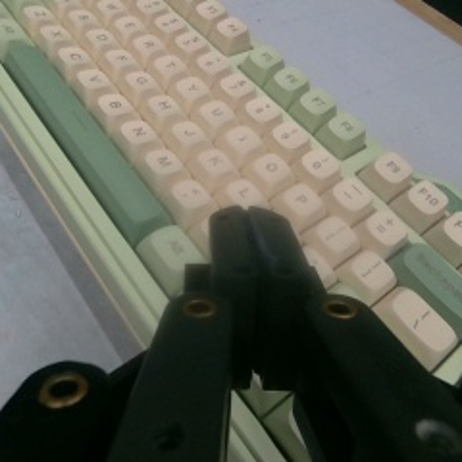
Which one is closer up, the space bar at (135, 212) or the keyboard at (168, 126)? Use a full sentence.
Of the two, the space bar at (135, 212) and the keyboard at (168, 126), the one nearest the camera is the space bar.
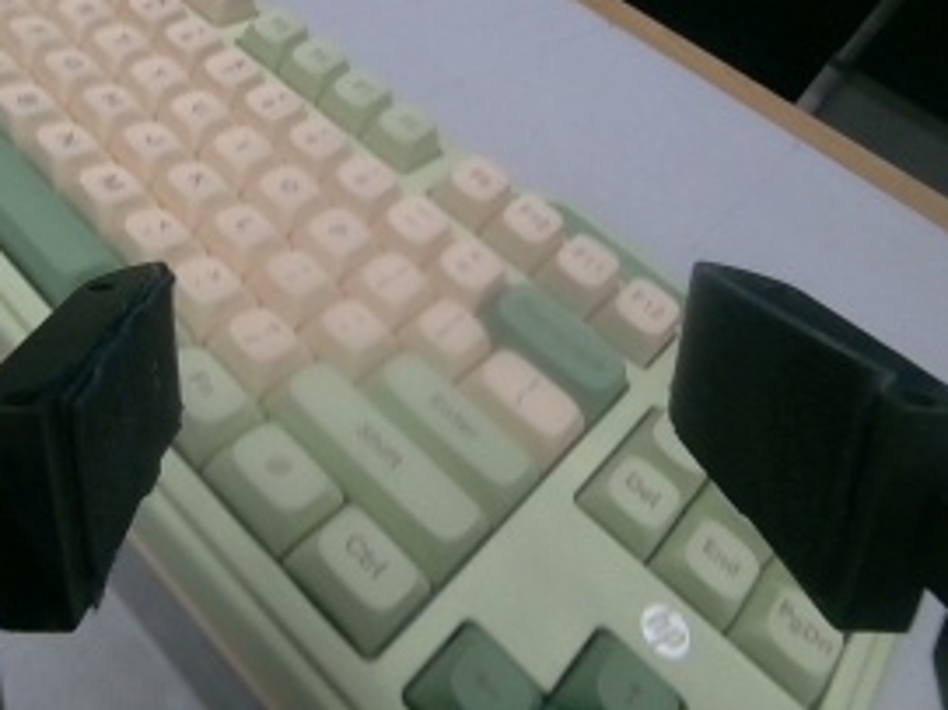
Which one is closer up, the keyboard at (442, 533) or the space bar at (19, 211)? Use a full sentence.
Of the two, the keyboard at (442, 533) and the space bar at (19, 211), the one nearest the camera is the keyboard.
